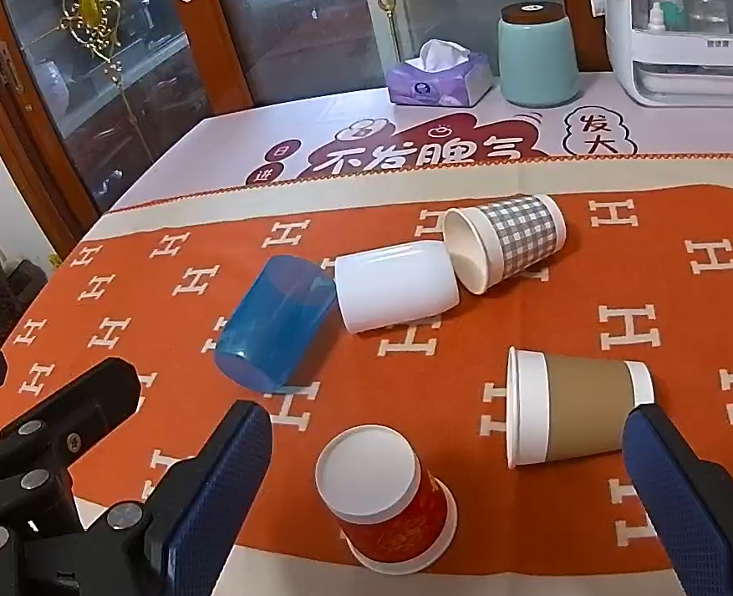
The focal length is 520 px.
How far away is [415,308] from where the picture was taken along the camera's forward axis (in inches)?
15.99

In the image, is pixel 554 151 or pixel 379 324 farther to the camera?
pixel 554 151

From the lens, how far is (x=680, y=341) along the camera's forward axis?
13.29 inches

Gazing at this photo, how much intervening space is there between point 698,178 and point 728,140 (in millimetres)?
117

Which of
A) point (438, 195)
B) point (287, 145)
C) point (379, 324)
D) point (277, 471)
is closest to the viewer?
point (277, 471)

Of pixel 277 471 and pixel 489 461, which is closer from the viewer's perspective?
pixel 489 461

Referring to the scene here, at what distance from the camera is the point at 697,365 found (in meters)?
0.318

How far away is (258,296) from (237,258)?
168 mm

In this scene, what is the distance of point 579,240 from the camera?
17.69 inches

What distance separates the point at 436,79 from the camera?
0.710 m

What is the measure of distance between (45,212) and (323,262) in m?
1.260

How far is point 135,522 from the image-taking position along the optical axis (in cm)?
8.1

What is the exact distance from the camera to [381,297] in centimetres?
40.3

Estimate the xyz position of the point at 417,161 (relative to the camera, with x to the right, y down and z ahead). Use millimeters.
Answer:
(62, -171, 630)

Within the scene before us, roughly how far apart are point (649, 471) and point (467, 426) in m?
0.256

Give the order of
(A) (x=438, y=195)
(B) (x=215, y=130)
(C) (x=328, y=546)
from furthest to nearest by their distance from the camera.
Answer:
(B) (x=215, y=130) > (A) (x=438, y=195) > (C) (x=328, y=546)

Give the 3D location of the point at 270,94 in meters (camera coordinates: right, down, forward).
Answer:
(-0.202, -0.401, 0.959)

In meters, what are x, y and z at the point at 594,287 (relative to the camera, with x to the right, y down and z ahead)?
(0.191, -0.008, 0.403)

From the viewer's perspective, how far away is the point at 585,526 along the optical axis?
0.269 metres

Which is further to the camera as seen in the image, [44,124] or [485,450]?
[44,124]

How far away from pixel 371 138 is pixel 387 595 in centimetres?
59.8

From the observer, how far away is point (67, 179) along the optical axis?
129.5cm

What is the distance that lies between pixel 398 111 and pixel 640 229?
1.478 feet
